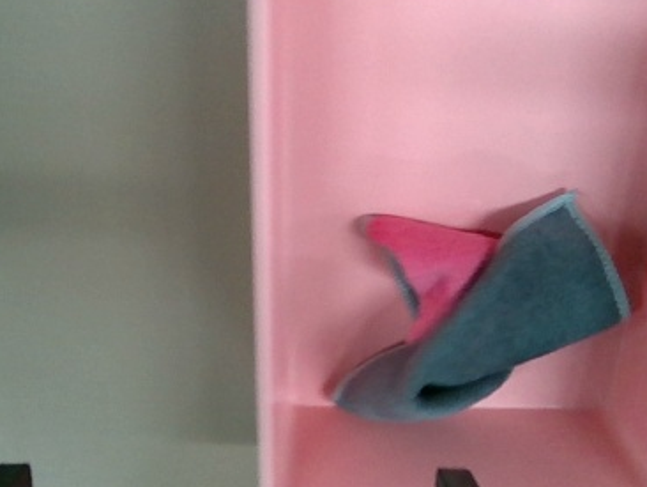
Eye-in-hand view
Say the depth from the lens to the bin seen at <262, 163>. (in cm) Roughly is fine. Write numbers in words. Twenty-nine centimetres.
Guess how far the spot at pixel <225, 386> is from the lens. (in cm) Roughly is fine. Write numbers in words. Forty-six centimetres.
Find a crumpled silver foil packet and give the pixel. No crumpled silver foil packet in this image.
